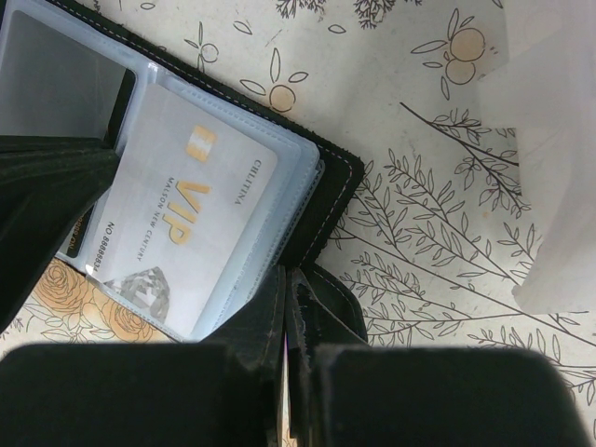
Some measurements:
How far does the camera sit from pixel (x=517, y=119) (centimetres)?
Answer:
12.5
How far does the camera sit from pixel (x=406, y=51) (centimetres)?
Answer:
12.8
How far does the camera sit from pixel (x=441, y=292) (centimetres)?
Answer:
14.3
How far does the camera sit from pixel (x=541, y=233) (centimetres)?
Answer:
13.1
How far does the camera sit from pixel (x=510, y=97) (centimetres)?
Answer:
12.4
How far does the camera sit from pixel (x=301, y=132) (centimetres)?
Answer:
13.8
